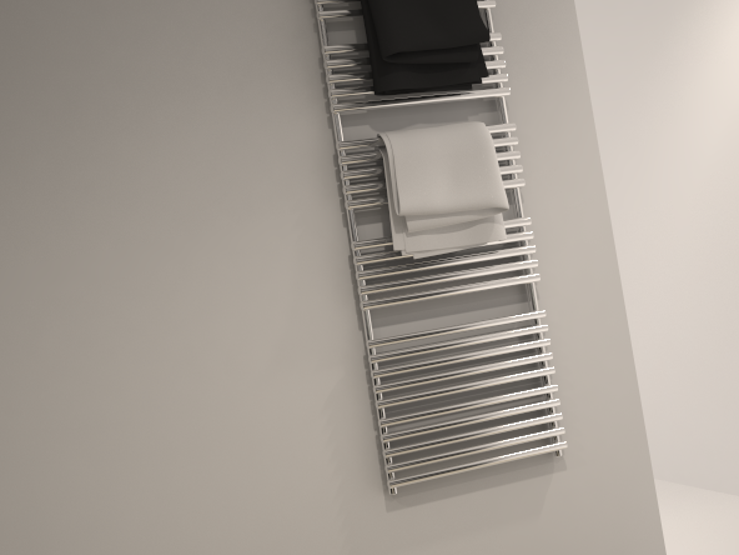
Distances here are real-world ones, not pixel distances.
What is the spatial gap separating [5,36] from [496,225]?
1201mm

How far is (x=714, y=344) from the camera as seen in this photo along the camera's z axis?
4593 millimetres

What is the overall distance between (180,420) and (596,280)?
3.65 feet

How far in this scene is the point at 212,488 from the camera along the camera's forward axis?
2.45m

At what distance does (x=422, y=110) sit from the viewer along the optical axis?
2685 mm

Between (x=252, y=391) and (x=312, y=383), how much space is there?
0.14 m

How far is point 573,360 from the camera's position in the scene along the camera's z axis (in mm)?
2808

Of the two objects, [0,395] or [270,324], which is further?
[270,324]

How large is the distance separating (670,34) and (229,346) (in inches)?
110

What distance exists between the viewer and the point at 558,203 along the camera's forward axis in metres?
2.81

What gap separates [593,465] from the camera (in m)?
2.81

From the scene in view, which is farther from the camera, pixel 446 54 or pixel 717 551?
pixel 717 551

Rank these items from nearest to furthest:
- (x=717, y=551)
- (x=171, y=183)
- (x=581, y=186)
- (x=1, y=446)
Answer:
(x=1, y=446), (x=171, y=183), (x=581, y=186), (x=717, y=551)

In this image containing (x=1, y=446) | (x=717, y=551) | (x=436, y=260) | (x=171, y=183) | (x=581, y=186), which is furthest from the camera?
(x=717, y=551)

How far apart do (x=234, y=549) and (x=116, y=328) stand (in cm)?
55

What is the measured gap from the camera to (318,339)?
8.40ft

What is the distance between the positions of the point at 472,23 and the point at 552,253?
2.02 ft

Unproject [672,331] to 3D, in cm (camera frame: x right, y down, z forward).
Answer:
(129, 23, 483)

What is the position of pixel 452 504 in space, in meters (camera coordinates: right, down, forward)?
(0.19, 0.53, 2.67)

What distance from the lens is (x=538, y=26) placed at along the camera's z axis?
2.82 meters

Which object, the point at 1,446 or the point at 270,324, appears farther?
the point at 270,324

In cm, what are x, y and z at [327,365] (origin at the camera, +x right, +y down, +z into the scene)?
(-10, 20, 257)

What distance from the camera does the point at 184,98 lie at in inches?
97.1
